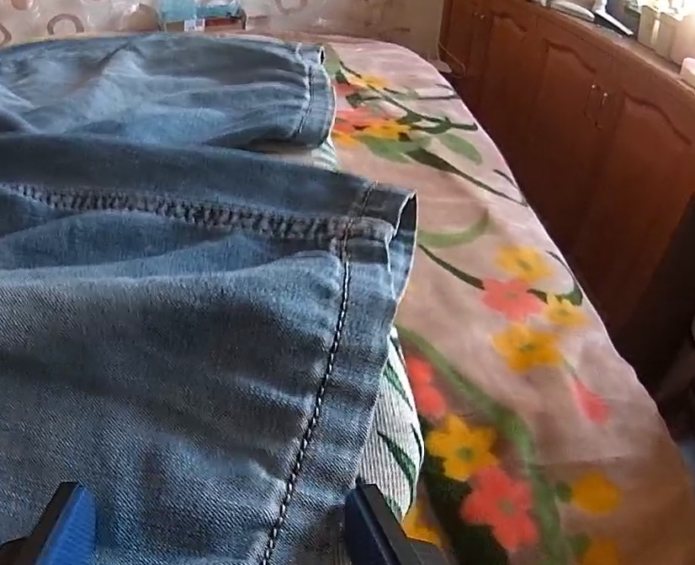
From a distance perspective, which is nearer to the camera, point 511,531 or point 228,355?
point 228,355

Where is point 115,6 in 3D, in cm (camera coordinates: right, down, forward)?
(-81.3, -113.3, 177.5)

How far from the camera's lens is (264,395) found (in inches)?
4.87

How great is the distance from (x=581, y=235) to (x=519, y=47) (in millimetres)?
666

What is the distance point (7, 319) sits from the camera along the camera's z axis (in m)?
0.117

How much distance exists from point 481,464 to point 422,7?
77.96 inches

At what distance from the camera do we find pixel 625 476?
45.1 centimetres

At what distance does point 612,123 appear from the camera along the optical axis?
4.040 feet

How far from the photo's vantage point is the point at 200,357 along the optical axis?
0.124 metres

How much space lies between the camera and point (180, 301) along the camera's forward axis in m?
0.131

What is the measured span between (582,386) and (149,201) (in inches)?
19.10

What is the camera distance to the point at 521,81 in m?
1.599

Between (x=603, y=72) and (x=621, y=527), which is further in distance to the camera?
(x=603, y=72)

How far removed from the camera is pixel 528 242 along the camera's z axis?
0.708 meters

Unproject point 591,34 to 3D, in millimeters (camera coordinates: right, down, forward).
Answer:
(703, -688, 1259)

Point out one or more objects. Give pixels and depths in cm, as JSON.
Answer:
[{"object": "floral bedspread", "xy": [517, 327], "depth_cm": 56.5}, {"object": "jeans", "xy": [20, 311], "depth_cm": 12.0}]

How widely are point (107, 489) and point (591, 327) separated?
0.601 meters

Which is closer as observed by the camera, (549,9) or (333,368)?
(333,368)
